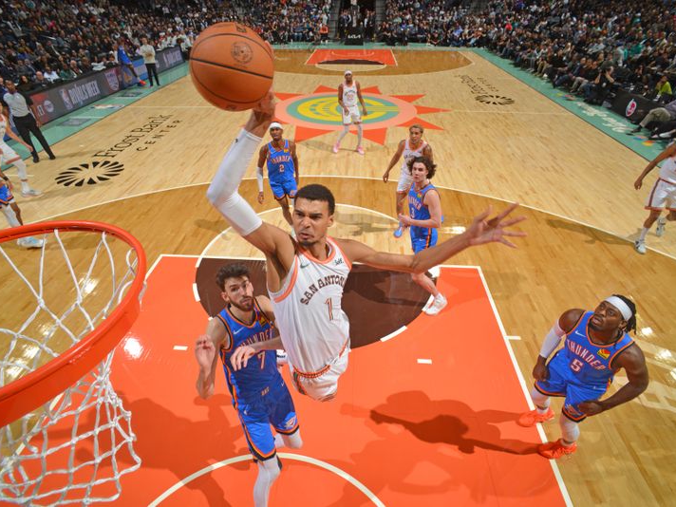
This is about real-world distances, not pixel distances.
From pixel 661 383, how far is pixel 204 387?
4.78 meters

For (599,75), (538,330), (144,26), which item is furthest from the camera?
(144,26)

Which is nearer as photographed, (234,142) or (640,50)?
(234,142)

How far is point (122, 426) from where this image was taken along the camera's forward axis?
389 centimetres

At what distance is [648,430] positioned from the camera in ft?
12.9

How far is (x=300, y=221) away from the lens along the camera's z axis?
86.1 inches

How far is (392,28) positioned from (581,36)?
11686 mm

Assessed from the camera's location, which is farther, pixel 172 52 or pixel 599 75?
pixel 172 52

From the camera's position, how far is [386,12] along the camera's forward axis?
29999 millimetres

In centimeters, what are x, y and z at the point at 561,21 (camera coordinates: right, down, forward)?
(1276, -1324, 2293)

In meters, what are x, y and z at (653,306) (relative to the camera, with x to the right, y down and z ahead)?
(4.26, 0.71, 5.43)

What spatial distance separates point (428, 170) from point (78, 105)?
1356 cm

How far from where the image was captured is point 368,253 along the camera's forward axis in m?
2.38

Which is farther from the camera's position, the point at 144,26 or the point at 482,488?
the point at 144,26

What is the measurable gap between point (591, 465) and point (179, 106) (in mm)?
14647

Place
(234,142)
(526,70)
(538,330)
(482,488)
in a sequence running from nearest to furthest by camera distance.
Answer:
1. (234,142)
2. (482,488)
3. (538,330)
4. (526,70)

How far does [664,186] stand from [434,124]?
695 centimetres

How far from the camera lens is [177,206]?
7.72 metres

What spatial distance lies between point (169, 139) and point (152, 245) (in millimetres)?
5693

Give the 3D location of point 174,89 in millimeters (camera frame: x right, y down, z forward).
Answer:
(-6580, -6574, 16095)

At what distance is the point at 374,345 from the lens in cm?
477

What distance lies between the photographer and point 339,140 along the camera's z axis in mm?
9767

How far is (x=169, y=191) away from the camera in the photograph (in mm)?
8265
